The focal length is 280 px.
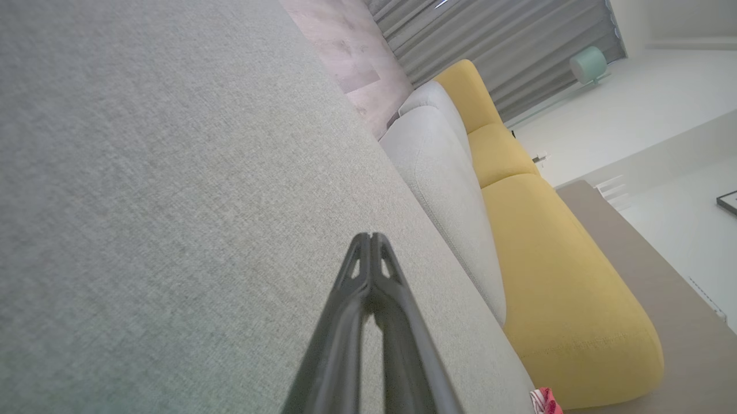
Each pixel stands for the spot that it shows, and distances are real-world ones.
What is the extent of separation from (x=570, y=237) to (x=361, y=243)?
116.9 cm

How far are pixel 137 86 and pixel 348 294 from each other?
155 millimetres

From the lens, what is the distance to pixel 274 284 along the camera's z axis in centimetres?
15.6

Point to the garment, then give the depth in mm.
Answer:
(544, 400), 488 mm

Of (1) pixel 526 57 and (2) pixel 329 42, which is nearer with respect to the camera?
(2) pixel 329 42

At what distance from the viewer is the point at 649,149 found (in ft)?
5.088

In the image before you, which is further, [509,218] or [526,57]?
[526,57]

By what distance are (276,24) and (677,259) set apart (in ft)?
6.088

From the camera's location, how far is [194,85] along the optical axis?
16.6cm

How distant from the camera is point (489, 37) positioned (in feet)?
9.808

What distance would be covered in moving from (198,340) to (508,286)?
1.026m

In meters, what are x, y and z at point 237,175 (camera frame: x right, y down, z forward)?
(-0.077, -0.026, 0.164)

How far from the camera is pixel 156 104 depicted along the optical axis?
5.59 inches

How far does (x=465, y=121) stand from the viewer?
2.608m

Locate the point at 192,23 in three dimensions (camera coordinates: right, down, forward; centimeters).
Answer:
(-12.2, -13.6, 18.8)

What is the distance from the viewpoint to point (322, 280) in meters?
0.185

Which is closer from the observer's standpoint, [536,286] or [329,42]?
[536,286]

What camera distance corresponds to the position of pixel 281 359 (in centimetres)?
14.4
